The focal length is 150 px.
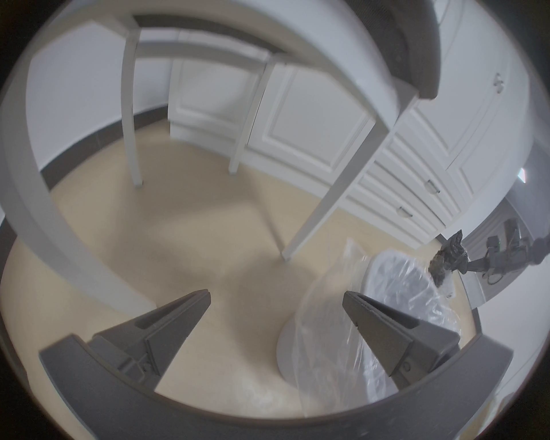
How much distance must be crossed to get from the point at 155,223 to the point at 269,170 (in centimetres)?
47.1

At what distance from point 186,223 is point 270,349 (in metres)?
0.345

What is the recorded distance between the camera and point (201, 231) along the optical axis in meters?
0.350

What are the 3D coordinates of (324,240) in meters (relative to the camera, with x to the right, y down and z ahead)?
(0.170, 0.069, 0.496)

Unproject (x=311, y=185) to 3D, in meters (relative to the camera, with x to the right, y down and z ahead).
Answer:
(0.159, -0.151, 0.630)

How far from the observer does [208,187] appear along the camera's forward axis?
452 millimetres

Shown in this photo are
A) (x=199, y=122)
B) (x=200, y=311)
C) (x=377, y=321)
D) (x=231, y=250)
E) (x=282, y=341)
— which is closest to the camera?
(x=377, y=321)

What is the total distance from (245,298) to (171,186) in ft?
1.272

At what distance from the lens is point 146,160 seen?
41.7cm

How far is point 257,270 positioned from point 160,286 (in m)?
0.216

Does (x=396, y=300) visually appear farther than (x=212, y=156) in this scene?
No

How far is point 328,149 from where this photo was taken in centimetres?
50.2

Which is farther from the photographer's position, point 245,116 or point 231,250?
point 245,116

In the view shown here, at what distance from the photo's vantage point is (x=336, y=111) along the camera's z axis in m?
0.400

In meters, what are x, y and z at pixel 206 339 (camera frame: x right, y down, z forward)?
(-0.125, 0.217, 0.208)

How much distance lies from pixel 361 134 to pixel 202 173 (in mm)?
580

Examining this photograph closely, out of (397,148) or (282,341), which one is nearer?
(282,341)

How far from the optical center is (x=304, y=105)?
41.1 cm

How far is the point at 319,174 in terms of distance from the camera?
22.72 inches

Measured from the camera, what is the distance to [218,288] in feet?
0.921

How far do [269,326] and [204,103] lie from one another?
731mm

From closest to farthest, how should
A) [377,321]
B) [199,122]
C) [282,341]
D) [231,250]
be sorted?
[377,321]
[282,341]
[231,250]
[199,122]

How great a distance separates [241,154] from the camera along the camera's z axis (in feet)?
1.604
